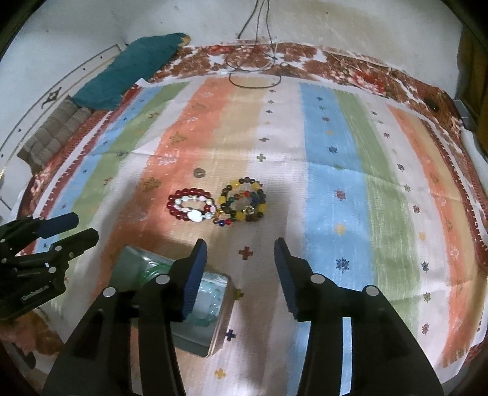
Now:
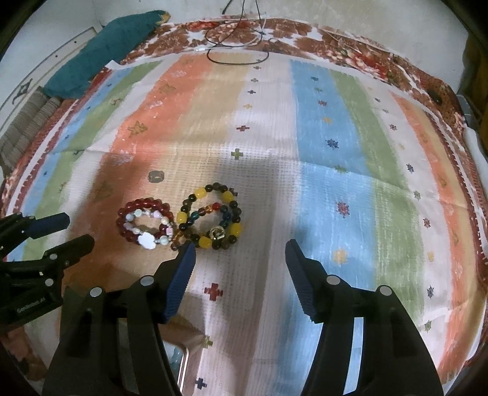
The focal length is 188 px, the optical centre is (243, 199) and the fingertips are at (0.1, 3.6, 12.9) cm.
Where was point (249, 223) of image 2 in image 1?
[271, 204]
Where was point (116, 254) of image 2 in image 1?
[165, 228]
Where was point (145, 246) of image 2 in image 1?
[192, 220]
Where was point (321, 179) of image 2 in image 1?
[323, 174]
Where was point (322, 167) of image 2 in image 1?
[324, 165]
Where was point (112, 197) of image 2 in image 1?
[160, 187]
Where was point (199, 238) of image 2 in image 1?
[236, 213]
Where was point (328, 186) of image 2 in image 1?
[329, 179]
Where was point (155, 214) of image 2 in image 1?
[200, 198]
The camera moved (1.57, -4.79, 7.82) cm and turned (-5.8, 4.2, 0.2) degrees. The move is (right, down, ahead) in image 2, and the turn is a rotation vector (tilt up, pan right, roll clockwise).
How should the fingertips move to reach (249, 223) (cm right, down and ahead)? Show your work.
In image 1: (271, 204)
Lens distortion: small
Without the rotation = (271, 204) rotated by (5.8, -4.2, -0.2) degrees = (257, 185)
Parallax in y = 185 - 223 = -38 px
Pixels from centre = 185 - 199 = -14 px
Depth = (focal length × move down - pixels from centre × move ahead) / parallax = (188 × (-4.79) - (-14) × 7.82) / (-38) = (-900.52 - (-109.48)) / (-38) = -791.04 / (-38) = 20.8 cm
Right of the camera = (x - centre x) × depth / focal length = (249 - 243) × 20.8 / 188 = 0.7 cm
Down from the camera = (y - centre y) × depth / focal length = (223 - 199) × 20.8 / 188 = 2.7 cm
From the fingertips = (right, down, depth) - fingertips = (0.7, 2.7, 20.8) - (0.1, 3.6, 12.9) = (0.6, -0.9, 7.9) cm
Would the fingertips close on that exact spot? no
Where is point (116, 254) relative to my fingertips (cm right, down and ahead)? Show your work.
In image 1: (165, 228)
Lens distortion: too large to triangulate
Depth ≈ 18.4 cm
Right of the camera ≈ -15.6 cm
Down from the camera ≈ 6.7 cm
From the fingertips = (right, down, depth) - fingertips = (-15.6, 6.7, 18.4) - (0.1, 3.6, 12.9) = (-15.7, 3.1, 5.5) cm
Would the fingertips close on that exact spot? no
